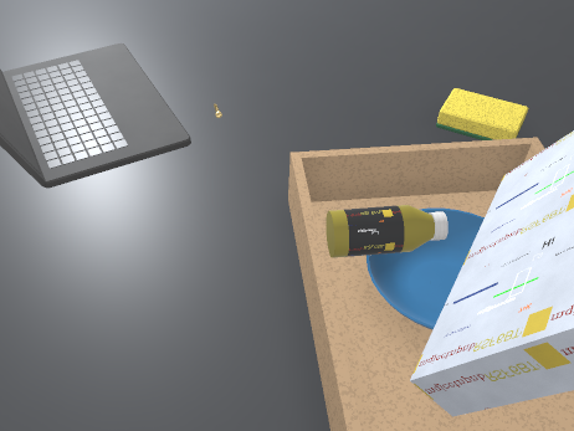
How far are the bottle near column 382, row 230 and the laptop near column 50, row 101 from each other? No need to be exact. Roughly 0.57 m.
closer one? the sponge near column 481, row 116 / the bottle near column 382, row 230 The bottle.
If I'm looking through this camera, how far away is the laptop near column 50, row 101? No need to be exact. Roughly 0.90 m.
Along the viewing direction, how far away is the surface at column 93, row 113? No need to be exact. Roughly 0.88 m.
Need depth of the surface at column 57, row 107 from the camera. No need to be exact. Roughly 0.89 m.
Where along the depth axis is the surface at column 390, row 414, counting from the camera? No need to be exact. Roughly 0.56 m.
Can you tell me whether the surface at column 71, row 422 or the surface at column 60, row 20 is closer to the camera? The surface at column 71, row 422.
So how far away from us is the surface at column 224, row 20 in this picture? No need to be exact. Roughly 1.13 m.
